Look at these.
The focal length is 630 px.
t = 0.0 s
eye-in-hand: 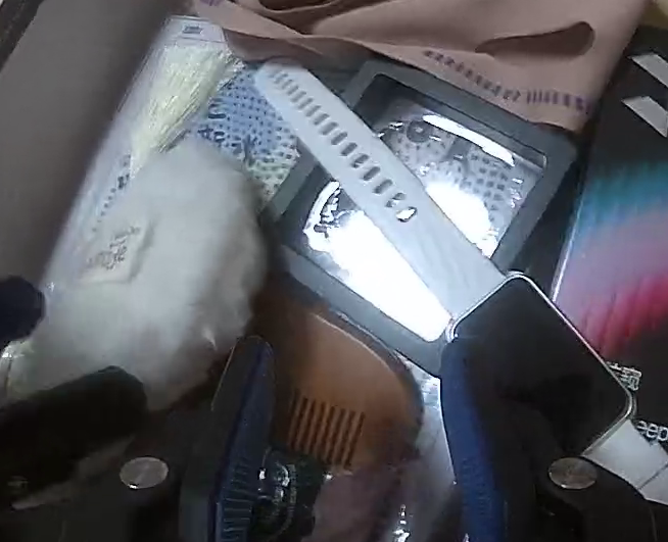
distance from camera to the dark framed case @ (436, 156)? 0.17 m.
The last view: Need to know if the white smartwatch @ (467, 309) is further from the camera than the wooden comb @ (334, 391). No.
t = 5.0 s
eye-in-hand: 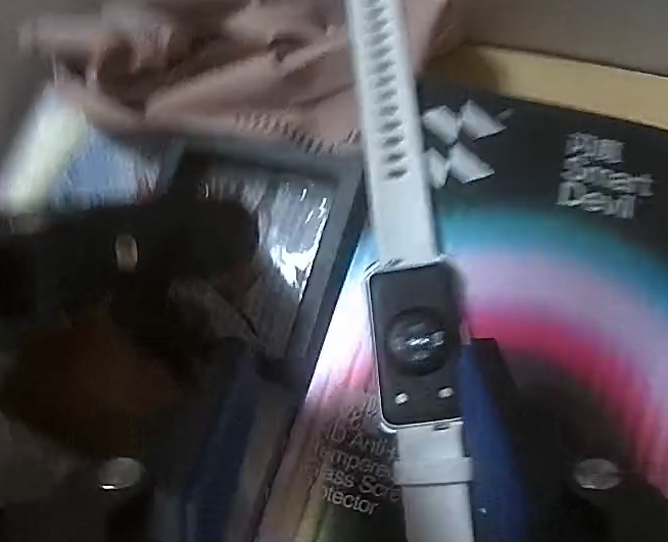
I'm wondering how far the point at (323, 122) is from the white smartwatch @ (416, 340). 0.08 m.
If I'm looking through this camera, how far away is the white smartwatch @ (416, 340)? 0.13 m.
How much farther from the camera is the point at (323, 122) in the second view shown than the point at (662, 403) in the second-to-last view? 0.05 m.
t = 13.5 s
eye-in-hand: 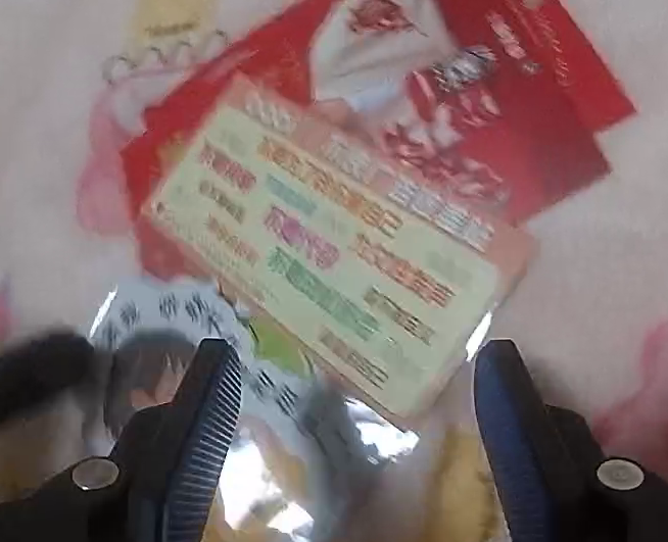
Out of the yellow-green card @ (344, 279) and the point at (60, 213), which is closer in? The yellow-green card @ (344, 279).
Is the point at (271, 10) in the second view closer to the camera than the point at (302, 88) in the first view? No.
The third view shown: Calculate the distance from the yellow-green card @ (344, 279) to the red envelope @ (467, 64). 0.06 m.
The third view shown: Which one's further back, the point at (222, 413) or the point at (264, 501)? The point at (264, 501).
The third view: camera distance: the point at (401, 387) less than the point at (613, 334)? No.
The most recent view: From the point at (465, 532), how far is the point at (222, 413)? 0.06 m.
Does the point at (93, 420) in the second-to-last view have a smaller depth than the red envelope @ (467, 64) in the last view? No.
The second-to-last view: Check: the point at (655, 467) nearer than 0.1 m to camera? No.
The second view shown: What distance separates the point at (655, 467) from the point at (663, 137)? 0.09 m.
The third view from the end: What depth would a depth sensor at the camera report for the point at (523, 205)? 0.16 m.
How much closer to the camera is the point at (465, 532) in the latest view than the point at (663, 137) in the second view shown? 0.04 m.
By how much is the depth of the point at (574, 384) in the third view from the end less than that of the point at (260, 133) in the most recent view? 0.05 m.
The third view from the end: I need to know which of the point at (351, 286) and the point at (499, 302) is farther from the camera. The point at (351, 286).
